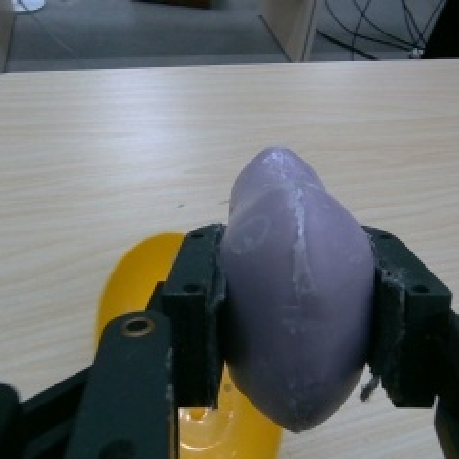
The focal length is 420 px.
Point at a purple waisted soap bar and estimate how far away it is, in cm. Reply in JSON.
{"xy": [295, 243], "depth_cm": 7.6}
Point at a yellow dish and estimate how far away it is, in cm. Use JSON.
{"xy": [224, 433], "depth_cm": 19.5}
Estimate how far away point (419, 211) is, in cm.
33.5
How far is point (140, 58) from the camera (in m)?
1.772
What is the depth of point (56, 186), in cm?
30.7
